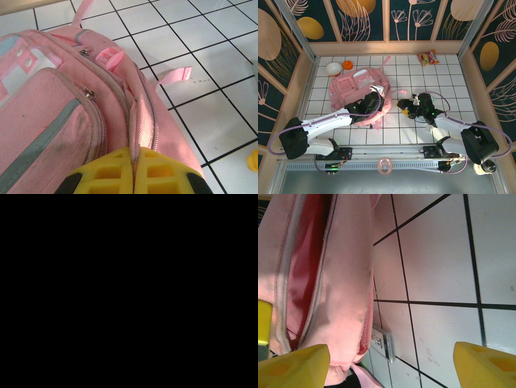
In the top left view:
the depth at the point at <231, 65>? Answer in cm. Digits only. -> 32.6
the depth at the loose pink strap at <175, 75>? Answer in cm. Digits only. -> 30.3
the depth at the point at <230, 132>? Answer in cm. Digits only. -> 25.9
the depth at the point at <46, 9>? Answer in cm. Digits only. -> 41.9
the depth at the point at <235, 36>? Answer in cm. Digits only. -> 36.7
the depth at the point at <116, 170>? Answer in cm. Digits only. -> 7.2
